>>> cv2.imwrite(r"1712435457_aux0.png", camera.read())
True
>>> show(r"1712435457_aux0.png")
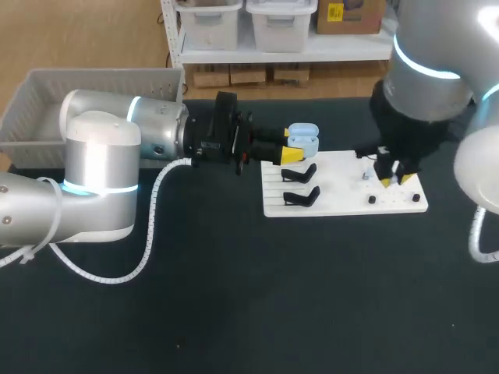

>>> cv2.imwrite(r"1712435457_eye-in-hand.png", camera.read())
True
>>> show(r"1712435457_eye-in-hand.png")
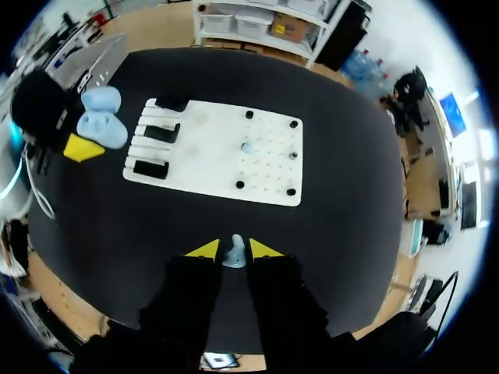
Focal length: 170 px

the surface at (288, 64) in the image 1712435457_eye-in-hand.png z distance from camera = 313 mm.
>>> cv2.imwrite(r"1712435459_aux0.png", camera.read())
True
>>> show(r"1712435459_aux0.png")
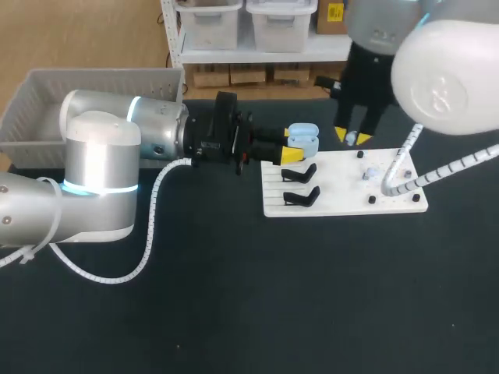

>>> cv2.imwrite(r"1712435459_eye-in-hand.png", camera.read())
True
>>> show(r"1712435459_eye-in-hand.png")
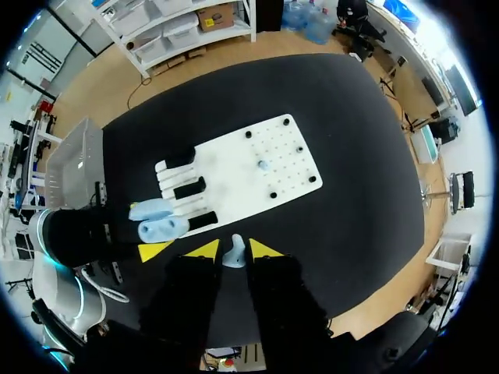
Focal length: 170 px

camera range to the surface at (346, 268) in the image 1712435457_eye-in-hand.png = 243 mm.
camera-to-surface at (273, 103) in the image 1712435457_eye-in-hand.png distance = 284 mm.
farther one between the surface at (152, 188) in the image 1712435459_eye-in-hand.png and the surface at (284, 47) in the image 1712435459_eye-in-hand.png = The surface at (284, 47) in the image 1712435459_eye-in-hand.png.
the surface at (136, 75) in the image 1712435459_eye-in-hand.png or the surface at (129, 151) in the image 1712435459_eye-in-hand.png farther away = The surface at (136, 75) in the image 1712435459_eye-in-hand.png.
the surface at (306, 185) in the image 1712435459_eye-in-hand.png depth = 286 mm.
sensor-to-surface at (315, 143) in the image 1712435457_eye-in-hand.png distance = 278 mm.
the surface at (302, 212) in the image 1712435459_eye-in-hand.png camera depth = 287 mm.
